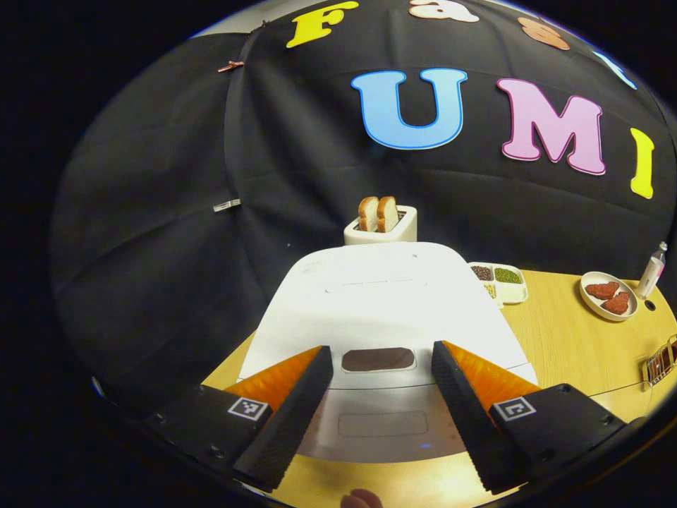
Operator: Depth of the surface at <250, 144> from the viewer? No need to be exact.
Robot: 688 mm from the camera.
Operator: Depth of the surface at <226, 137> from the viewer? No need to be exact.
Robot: 666 mm from the camera.
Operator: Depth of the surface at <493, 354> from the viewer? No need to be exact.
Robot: 127 mm from the camera.
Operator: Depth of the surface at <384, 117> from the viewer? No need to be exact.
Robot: 497 mm from the camera.
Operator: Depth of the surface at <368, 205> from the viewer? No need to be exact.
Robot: 449 mm from the camera.
